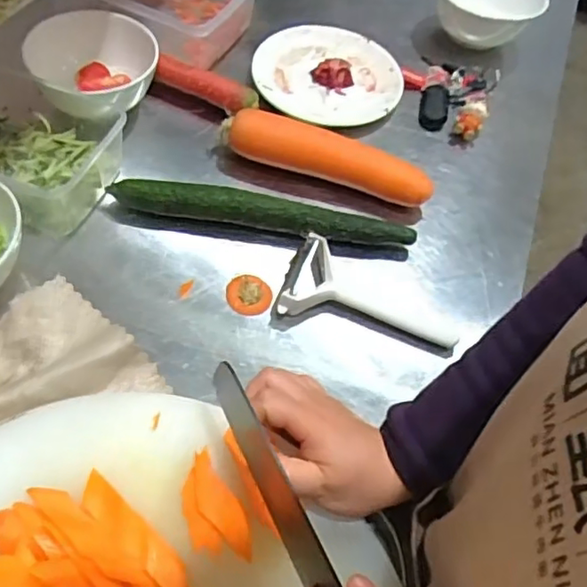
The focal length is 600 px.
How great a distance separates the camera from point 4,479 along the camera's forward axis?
401mm

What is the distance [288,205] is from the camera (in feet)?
1.84

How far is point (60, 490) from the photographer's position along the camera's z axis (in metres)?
0.39

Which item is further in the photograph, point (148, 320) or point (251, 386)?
point (148, 320)

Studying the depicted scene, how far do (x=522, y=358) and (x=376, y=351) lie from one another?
0.16 m

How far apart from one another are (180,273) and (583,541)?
406 mm

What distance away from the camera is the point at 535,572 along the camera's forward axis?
21.4 cm

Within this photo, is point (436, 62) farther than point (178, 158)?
Yes

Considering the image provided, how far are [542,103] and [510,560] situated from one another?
65.6cm

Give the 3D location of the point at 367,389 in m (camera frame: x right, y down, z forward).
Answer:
(0.061, 0.079, 0.509)

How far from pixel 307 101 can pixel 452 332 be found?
31.7 cm

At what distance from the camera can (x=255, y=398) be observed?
41.0 centimetres

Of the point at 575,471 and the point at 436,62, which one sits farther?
the point at 436,62

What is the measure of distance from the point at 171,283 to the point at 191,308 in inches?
1.28

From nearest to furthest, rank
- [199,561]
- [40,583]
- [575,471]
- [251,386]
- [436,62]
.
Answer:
[575,471], [40,583], [199,561], [251,386], [436,62]

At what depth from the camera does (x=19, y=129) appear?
0.60 meters

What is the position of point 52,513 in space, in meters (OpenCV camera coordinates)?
(-0.154, 0.141, 0.378)

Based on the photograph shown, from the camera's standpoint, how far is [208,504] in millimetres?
401

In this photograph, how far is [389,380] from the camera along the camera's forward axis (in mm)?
516

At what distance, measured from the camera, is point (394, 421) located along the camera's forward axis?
43.9 cm

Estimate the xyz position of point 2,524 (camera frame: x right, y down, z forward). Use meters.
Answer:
(-0.181, 0.143, 0.364)

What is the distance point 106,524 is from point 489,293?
0.39 meters

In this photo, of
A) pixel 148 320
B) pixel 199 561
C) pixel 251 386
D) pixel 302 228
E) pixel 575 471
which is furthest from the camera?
pixel 302 228
